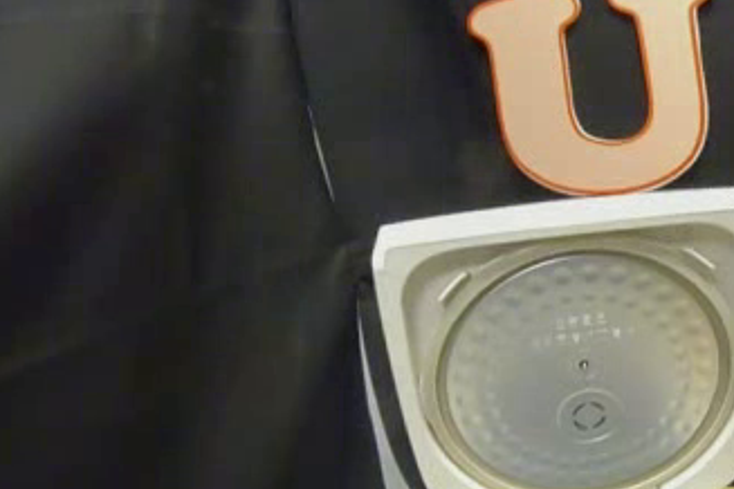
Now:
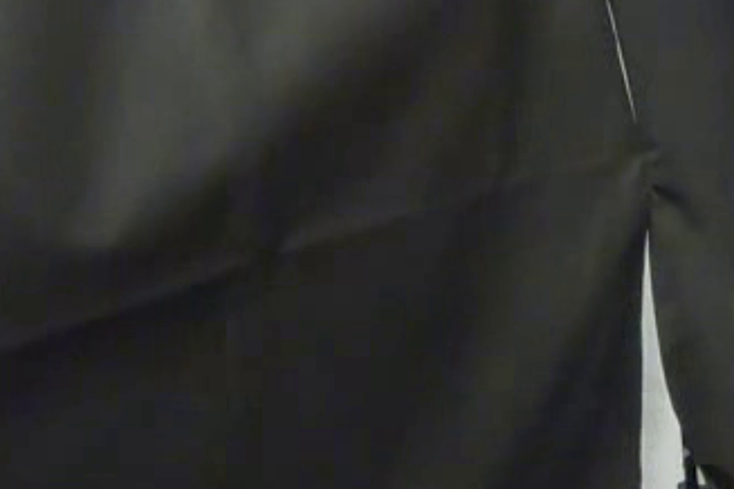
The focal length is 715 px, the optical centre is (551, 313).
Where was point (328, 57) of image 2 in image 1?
[1, 187]
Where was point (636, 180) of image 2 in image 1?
[341, 272]
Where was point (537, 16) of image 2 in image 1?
[222, 116]
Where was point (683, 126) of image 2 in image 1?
[380, 212]
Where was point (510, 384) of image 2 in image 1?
[229, 487]
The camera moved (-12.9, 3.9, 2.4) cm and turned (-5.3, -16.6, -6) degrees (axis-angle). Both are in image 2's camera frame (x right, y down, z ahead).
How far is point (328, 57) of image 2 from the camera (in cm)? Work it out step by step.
Same point in image 1: (1, 187)
Lens distortion: too large to triangulate
Estimated depth ≈ 62.3 cm
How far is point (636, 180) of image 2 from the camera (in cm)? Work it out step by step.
Same point in image 1: (341, 272)
Lens distortion: too large to triangulate
Estimated depth ≈ 111.8 cm
